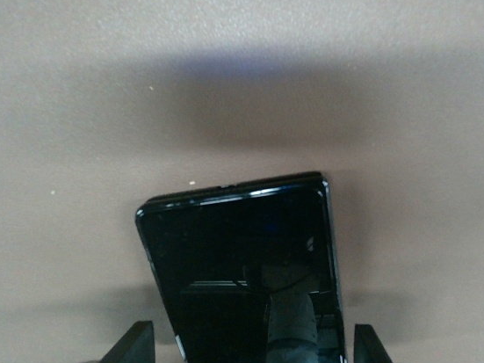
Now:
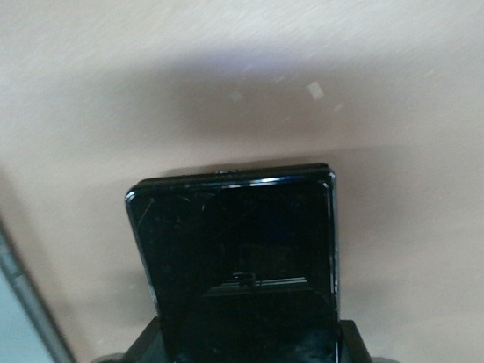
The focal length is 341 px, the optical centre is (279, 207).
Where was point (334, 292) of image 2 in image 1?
moved
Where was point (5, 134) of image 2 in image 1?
out of view
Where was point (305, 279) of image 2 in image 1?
moved
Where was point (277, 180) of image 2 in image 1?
moved
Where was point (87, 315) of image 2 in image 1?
out of view
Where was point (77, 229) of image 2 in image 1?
out of view
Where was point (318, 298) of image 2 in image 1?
moved
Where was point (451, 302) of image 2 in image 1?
out of view
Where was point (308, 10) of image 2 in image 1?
out of view
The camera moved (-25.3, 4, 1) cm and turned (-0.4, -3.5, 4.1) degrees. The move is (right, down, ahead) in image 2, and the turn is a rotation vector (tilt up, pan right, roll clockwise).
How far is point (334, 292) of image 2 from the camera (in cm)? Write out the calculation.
In image 1: it moved, so can't triangulate
Depth ≈ 12.4 cm
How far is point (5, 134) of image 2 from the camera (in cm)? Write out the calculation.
In image 1: out of view, so can't triangulate
Depth ≈ 13.1 cm
